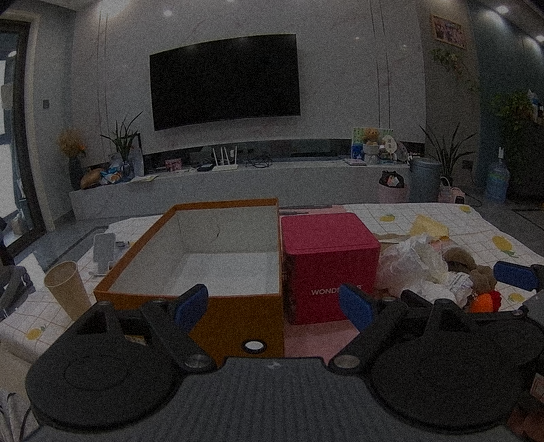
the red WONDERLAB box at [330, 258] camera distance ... 0.289 m
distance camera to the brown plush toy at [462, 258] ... 0.316 m
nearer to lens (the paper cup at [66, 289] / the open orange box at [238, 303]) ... the open orange box
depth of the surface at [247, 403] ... 0.048 m
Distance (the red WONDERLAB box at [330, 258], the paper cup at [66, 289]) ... 0.389 m
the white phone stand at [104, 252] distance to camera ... 0.457 m
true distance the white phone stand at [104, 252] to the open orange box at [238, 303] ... 0.406 m
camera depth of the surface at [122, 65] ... 1.621 m
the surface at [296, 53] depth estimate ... 1.572 m
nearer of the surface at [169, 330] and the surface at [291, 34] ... the surface at [169, 330]
